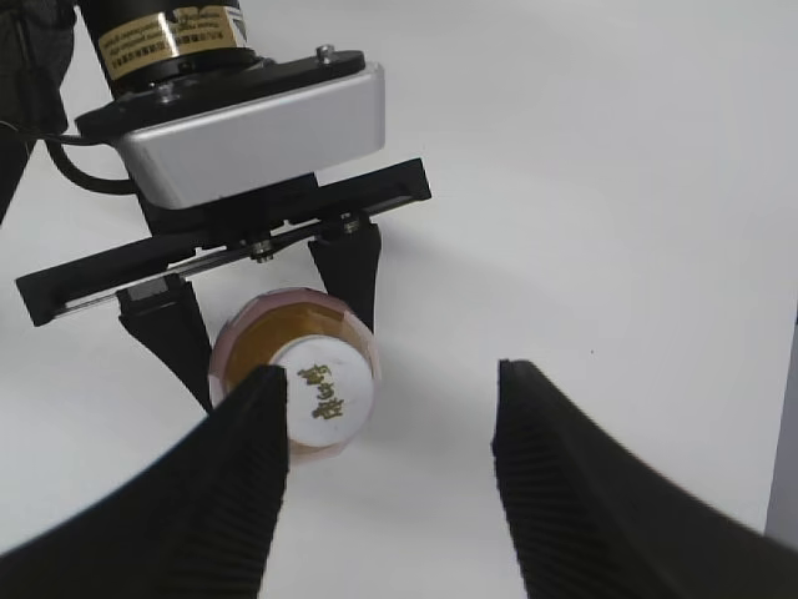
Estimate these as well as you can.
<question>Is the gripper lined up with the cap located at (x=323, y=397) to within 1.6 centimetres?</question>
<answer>No</answer>
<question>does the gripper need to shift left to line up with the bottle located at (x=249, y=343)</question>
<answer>Yes</answer>
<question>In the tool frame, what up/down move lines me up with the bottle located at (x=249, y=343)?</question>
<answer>The gripper should go 3 centimetres down.</answer>
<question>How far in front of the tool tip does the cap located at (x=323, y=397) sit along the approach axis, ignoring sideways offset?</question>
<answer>Roughly 3 centimetres.</answer>
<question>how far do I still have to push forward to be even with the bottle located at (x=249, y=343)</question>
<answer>About 7 centimetres, forward only.</answer>
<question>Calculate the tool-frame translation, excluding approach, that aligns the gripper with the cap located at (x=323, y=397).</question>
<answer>Move the gripper 2 centimetres left and 2 centimetres down.</answer>
